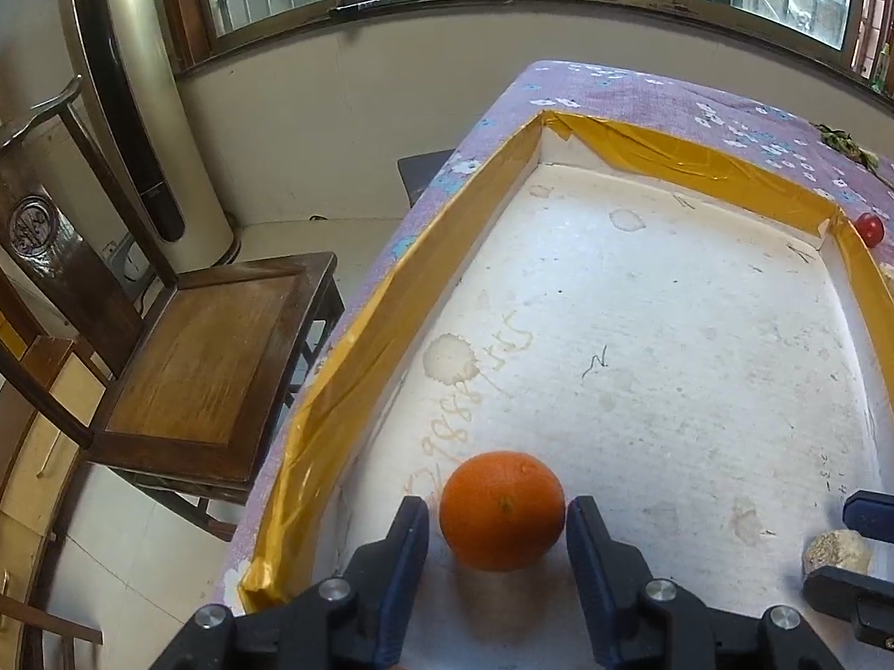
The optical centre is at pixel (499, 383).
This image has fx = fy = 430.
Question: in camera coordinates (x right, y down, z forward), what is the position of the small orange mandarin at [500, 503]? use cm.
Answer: [0.1, 2.6, 10.5]

